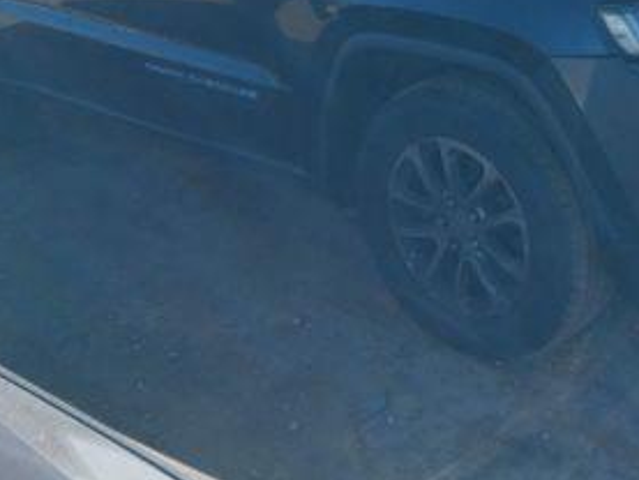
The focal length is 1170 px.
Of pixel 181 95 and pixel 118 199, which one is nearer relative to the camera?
pixel 181 95

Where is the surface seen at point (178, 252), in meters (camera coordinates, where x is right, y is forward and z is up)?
(-0.53, 4.55, -0.04)

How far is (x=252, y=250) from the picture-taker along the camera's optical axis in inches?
177

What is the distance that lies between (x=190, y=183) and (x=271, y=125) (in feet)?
4.51

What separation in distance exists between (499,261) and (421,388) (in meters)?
0.47

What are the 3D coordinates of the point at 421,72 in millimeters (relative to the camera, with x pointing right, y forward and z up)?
(296, 3394, 490)

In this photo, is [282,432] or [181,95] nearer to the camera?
[282,432]

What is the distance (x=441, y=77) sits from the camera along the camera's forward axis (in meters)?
3.27

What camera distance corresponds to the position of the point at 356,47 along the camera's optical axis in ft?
11.1

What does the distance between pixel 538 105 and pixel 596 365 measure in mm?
925

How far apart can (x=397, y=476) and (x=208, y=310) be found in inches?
46.6

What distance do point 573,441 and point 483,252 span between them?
58 centimetres

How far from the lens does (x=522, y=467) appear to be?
312 cm

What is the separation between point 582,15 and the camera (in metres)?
2.83

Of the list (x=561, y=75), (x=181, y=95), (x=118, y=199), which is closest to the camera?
(x=561, y=75)

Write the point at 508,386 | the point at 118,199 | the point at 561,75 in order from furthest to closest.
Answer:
the point at 118,199 → the point at 508,386 → the point at 561,75

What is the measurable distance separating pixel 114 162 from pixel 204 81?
1.58 meters

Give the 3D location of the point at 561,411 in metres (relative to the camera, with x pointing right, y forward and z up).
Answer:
(0.69, 3.31, -0.49)

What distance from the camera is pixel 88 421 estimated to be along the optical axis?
6.26 feet

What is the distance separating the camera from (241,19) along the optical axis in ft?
12.4

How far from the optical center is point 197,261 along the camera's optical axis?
4.46 metres

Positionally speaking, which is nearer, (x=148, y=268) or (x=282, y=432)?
(x=282, y=432)

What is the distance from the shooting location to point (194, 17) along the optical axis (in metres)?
3.95
